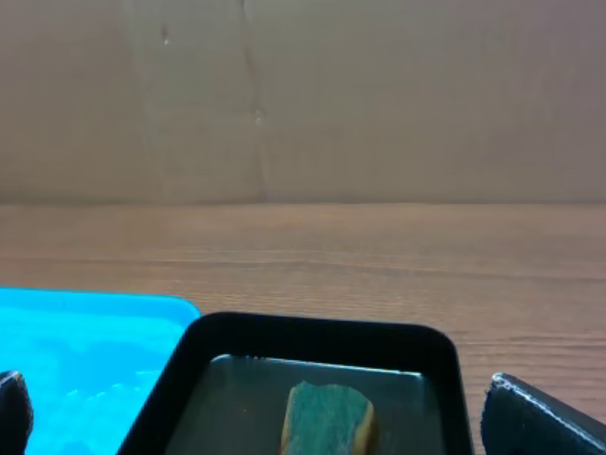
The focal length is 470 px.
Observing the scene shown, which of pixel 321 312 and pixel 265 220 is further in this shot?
pixel 265 220

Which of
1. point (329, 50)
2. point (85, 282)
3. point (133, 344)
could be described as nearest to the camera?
point (133, 344)

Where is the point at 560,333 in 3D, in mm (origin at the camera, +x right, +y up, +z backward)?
(198, -82, -388)

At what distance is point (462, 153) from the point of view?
1.935ft

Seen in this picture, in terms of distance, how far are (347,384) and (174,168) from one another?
16.63 inches

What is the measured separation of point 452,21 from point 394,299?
1.011 ft

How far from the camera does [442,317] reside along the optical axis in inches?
16.13

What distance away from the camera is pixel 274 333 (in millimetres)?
353

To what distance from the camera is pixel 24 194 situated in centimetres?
70.8

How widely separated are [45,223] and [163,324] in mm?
340

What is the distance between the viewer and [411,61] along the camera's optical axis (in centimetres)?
54.6

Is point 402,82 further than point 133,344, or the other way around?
point 402,82

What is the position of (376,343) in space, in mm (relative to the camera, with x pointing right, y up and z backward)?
(51, -82, -342)

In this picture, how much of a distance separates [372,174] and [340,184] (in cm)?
4.3

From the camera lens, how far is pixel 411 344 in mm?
337

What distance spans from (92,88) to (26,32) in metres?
0.108

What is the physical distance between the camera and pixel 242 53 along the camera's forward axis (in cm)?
56.1

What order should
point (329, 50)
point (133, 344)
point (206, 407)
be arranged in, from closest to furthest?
point (206, 407) → point (133, 344) → point (329, 50)

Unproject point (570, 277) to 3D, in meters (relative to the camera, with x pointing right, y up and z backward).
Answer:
(0.242, -0.046, -0.456)

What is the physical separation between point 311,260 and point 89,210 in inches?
14.36

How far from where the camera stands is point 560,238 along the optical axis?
0.521 m

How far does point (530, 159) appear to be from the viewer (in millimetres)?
583

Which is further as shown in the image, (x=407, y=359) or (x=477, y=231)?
(x=477, y=231)
